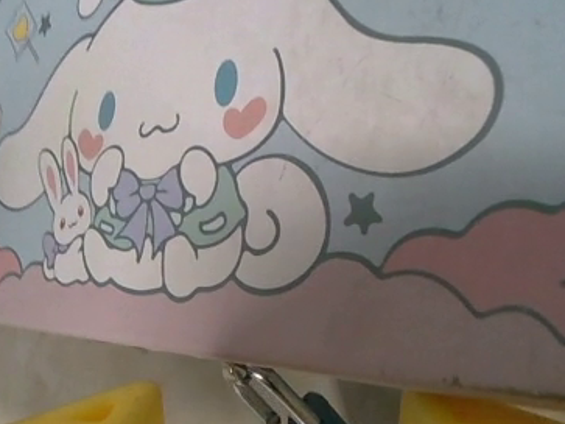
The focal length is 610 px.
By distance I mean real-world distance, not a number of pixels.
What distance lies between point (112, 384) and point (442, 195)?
0.184 metres

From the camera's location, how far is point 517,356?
0.071m

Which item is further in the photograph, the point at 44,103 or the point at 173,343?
the point at 44,103

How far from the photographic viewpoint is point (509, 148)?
0.244 ft

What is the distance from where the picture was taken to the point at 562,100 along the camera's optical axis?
2.82 inches

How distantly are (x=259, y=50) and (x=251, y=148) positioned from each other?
1.7cm

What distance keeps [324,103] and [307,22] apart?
1.5 centimetres

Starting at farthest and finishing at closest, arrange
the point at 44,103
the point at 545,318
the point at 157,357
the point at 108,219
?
the point at 157,357, the point at 44,103, the point at 108,219, the point at 545,318

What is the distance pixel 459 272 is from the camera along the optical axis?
7.6 centimetres

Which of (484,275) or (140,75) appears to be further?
(140,75)

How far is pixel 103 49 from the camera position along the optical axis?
0.131 meters

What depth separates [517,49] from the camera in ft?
0.248

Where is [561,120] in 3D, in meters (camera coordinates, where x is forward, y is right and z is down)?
(0.071, 0.033, -0.011)

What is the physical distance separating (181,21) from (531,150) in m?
0.072

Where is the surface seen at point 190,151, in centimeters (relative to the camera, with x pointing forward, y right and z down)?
(10.8, -1.6, -1.1)

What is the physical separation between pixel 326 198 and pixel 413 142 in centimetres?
1.5

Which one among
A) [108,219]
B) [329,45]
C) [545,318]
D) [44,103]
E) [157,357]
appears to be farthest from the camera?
[157,357]

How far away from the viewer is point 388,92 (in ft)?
0.281

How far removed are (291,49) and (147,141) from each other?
0.117ft

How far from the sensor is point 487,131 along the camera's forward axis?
76 millimetres

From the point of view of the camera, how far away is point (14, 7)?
0.531 feet

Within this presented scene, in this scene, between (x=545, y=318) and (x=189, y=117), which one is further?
(x=189, y=117)

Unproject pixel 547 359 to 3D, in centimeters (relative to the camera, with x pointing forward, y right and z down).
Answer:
(6.9, 2.9, 1.6)
